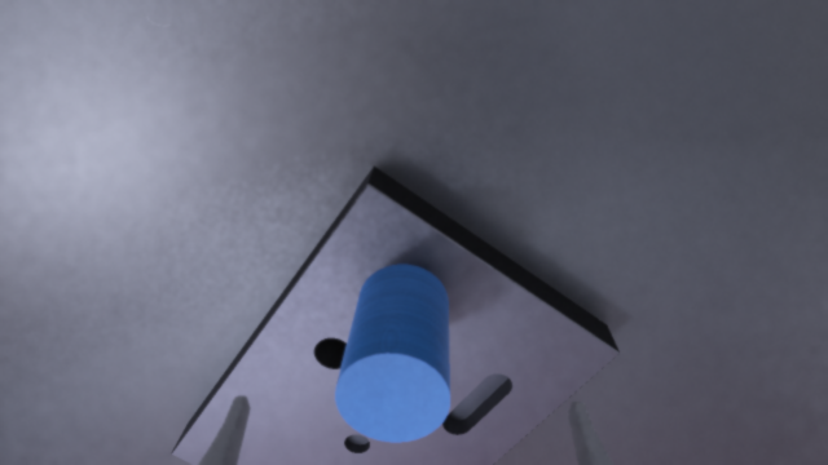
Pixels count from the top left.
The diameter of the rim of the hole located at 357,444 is 1.1 cm.
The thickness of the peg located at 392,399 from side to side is 3.4 cm.
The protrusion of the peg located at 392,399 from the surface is 5.1 cm.
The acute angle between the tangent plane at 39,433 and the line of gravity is 90°.
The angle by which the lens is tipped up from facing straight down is 26°.
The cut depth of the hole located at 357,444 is 0.5 cm.
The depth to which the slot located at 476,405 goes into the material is 0.8 cm.
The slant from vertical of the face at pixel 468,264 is 89°.
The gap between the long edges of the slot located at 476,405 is 1.2 cm.
